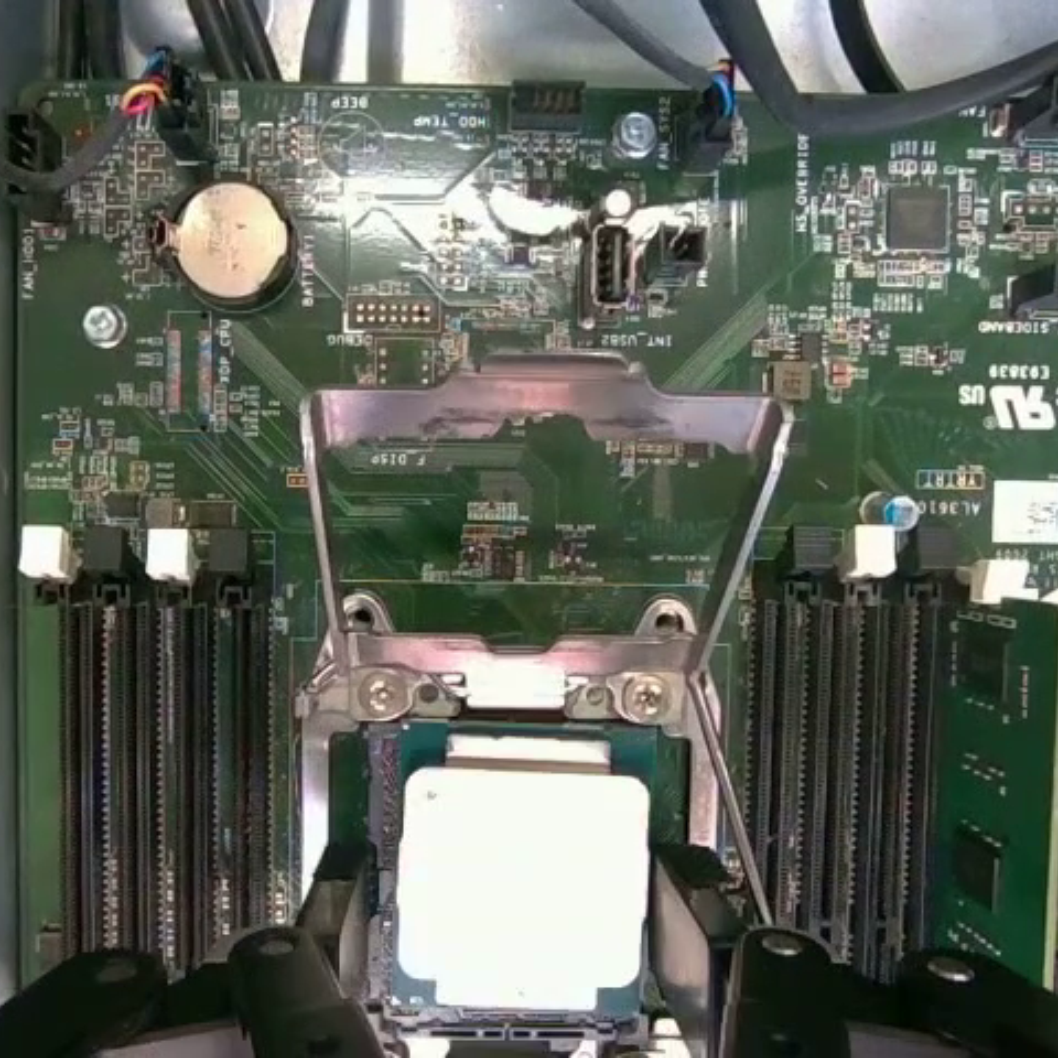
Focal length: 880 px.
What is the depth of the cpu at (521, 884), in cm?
15.3
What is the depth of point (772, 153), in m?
0.158
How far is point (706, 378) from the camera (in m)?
0.160
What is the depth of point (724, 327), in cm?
15.9
